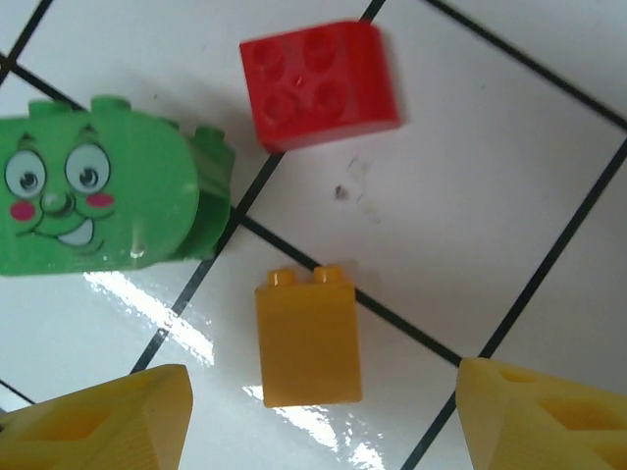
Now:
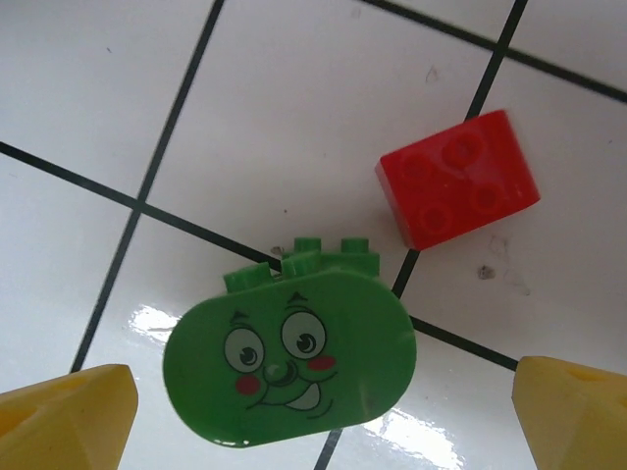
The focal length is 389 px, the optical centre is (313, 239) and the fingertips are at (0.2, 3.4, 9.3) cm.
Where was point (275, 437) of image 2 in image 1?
[41, 269]
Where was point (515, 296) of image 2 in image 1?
[365, 222]
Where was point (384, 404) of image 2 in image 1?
[154, 251]
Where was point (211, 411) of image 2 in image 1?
out of view
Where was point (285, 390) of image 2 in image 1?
[59, 221]
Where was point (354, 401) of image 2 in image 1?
[125, 245]
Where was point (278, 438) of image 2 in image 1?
[44, 271]
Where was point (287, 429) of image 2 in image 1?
[55, 263]
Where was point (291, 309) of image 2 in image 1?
[80, 140]
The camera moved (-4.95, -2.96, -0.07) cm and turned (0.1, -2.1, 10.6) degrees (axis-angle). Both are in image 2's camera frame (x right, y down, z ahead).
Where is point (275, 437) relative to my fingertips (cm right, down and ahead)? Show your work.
Same point in image 1: (41, 269)
Lens distortion: small
Corrected for the turn = (41, 269) rotated by (-0.1, 2.1, -10.6) degrees = (71, 316)
Parallax in x = 71 - 275 = -204 px
Pixels from centre = 71 - 313 = -242 px
Depth = (focal length * move right - pixels from centre * move ahead) / parallax = (389 * (-4.95) - (-242) * (-0.07)) / (-204) = (-1925.55 - 16.94) / (-204) = -1942.49 / (-204) = 9.5 cm
Right of the camera = (x - centre x) * depth / focal length = (275 - 313) * 9.5 / 389 = -0.9 cm
Down from the camera = (y - centre y) * depth / focal length = (437 - 239) * 9.5 / 389 = 4.8 cm
From the fingertips = (right, down, depth) - fingertips = (-0.9, 4.8, 9.5) - (0.2, 3.4, 9.3) = (-1.1, 1.4, 0.2) cm
Would closing now pinch that exact spot? maybe
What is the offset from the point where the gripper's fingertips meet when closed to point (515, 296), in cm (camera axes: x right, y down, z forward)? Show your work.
Same point in image 1: (365, 222)
Lens distortion: small
Corrected for the turn = (365, 222) rotated by (-0.1, 2.1, -10.6) degrees = (376, 212)
Parallax in x = 376 - 515 = -139 px
Pixels from centre = 376 - 313 = 63 px
Depth = (focal length * move right - pixels from centre * move ahead) / parallax = (389 * (-4.95) - 63 * (-0.07)) / (-139) = (-1925.55 - (-4.41)) / (-139) = -1921.14 / (-139) = 13.8 cm
Right of the camera = (x - centre x) * depth / focal length = (515 - 313) * 13.8 / 389 = 7.2 cm
Down from the camera = (y - centre y) * depth / focal length = (296 - 239) * 13.8 / 389 = 2.0 cm
From the fingertips = (right, down, depth) - fingertips = (7.2, 2.0, 13.8) - (0.2, 3.4, 9.3) = (7.0, -1.4, 4.5) cm
Would closing now pinch that exact spot? no
